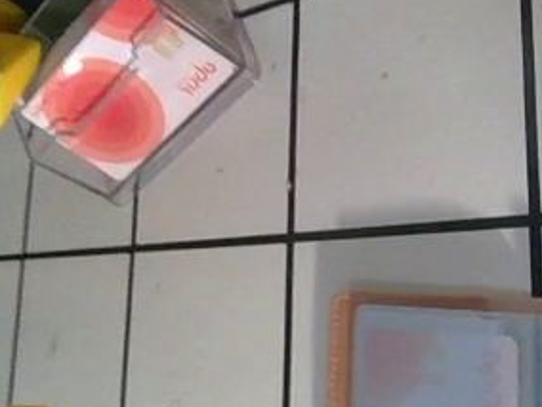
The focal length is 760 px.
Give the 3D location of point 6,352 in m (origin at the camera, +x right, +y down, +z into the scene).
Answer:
(-0.145, 0.081, 0.426)

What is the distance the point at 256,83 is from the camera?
12.52 inches

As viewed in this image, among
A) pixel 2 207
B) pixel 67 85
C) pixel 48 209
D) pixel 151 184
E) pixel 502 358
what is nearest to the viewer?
pixel 502 358

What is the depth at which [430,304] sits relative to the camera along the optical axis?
9.67 inches

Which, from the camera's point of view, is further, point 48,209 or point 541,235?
point 48,209

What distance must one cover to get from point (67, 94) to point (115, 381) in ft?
0.435

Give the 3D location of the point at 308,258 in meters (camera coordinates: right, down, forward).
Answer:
(0.014, 0.021, 0.286)

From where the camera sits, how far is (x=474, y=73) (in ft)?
0.808

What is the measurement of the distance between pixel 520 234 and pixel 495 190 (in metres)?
0.016

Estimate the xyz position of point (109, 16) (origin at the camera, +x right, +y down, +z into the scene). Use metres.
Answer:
(-0.064, -0.075, 0.303)

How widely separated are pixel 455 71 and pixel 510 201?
0.050 m

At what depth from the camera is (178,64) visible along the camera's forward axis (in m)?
0.314

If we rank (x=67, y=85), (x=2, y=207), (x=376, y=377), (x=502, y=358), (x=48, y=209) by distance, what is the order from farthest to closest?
(x=2, y=207) > (x=48, y=209) > (x=67, y=85) > (x=376, y=377) > (x=502, y=358)

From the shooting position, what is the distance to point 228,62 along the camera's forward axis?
313 mm

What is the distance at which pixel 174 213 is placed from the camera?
34.4 centimetres

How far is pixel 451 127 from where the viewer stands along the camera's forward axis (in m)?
0.250

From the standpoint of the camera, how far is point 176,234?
340 millimetres

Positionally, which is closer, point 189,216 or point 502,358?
point 502,358

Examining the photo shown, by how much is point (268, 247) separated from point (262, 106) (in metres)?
0.059

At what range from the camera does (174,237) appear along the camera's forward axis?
1.119ft

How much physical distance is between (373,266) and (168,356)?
0.114m

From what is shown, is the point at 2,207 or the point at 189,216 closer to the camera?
the point at 189,216

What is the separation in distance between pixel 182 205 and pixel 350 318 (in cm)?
10.8
